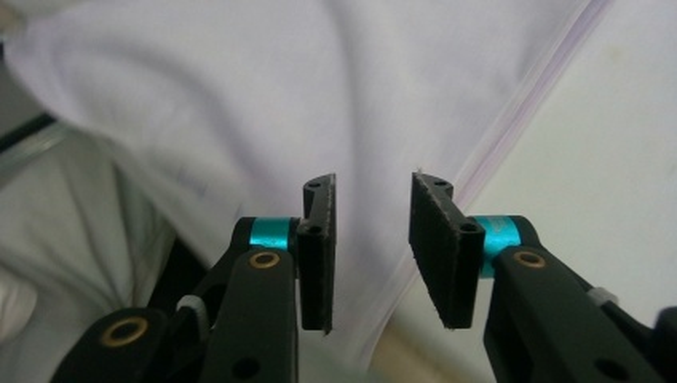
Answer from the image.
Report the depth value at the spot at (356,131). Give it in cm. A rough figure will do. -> Somewhere near 17 cm.
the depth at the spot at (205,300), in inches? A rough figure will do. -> Maybe 3 in.
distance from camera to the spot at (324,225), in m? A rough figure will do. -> Depth: 0.08 m.
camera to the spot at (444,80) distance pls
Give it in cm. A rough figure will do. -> Looks like 19 cm.
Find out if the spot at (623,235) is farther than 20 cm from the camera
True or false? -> False.
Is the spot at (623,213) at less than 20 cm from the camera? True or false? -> True.
